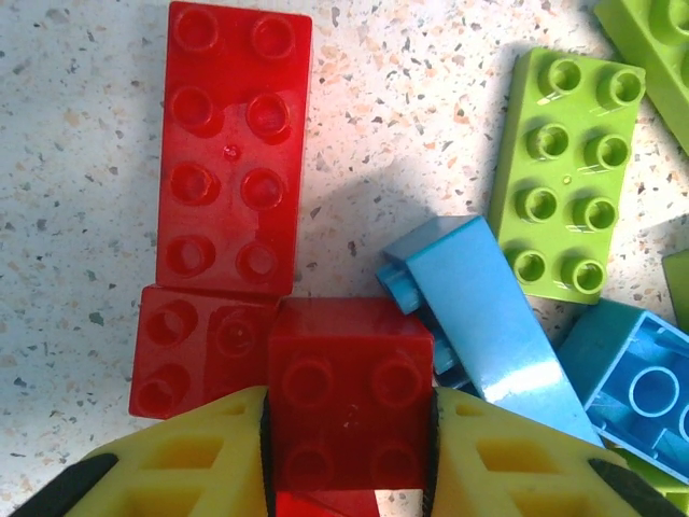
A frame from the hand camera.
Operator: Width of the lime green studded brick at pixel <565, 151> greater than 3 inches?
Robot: No.
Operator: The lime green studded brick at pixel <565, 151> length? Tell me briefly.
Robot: 2.5 inches.
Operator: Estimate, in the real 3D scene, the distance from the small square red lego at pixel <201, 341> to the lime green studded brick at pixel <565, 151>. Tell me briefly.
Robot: Roughly 4.0 inches in a straight line.
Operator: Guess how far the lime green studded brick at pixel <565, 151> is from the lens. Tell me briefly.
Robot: Depth: 4.2 inches.
